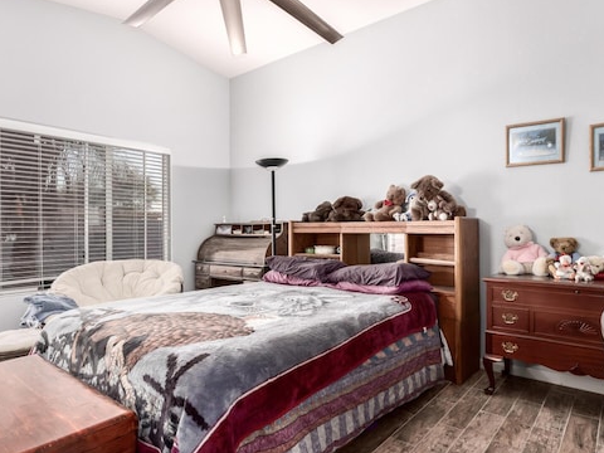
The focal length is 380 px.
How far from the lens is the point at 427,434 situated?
2.04 metres

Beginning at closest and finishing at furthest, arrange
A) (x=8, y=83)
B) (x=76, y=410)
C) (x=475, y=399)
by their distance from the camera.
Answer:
1. (x=76, y=410)
2. (x=475, y=399)
3. (x=8, y=83)

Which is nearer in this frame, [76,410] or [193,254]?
[76,410]

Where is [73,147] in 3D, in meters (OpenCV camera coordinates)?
(-2.32, -0.80, 4.14)

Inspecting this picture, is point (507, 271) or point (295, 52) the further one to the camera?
point (295, 52)

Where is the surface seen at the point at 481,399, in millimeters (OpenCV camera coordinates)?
(1247, 1203, 2448)

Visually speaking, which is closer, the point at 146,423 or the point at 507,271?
the point at 146,423

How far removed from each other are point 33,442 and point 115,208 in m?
3.56

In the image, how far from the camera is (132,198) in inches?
180

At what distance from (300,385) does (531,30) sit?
122 inches

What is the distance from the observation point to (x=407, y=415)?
2277mm

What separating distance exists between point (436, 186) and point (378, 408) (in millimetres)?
1819

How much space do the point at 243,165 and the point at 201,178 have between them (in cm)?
57

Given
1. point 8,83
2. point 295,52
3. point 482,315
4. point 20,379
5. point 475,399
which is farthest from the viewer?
point 295,52

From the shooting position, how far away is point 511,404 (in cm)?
235

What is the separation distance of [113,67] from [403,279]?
3.82 m

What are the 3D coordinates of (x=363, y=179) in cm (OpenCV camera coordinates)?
(65, -49, 389)

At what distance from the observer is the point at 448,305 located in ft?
9.09

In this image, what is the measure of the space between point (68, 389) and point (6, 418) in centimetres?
26

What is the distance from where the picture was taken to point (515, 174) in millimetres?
2871

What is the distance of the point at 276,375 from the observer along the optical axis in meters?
1.49

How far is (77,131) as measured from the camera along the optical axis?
4066mm

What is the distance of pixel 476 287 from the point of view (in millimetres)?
2962
